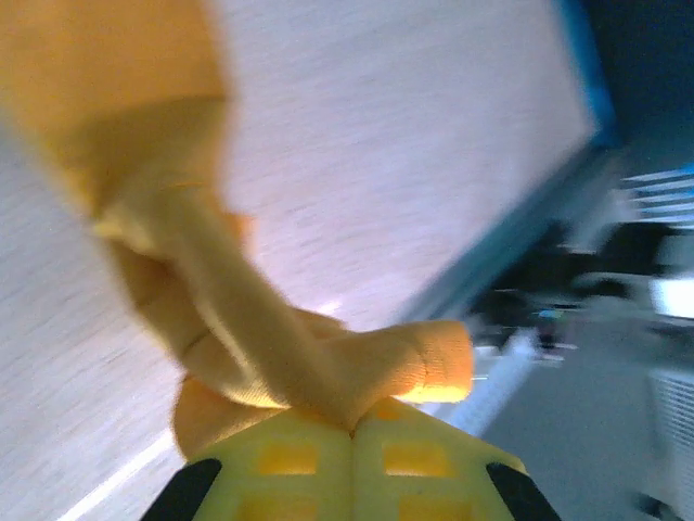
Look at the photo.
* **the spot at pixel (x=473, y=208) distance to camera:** 44.1 centimetres
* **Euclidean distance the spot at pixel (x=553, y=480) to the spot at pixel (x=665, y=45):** 57.2 centimetres
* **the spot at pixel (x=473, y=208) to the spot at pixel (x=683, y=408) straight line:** 54.3 centimetres
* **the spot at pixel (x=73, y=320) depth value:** 24.4 centimetres
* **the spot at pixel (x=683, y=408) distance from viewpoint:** 66.3 centimetres
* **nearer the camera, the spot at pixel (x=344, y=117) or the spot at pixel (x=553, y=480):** the spot at pixel (x=344, y=117)
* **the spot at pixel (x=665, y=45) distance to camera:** 54.2 centimetres
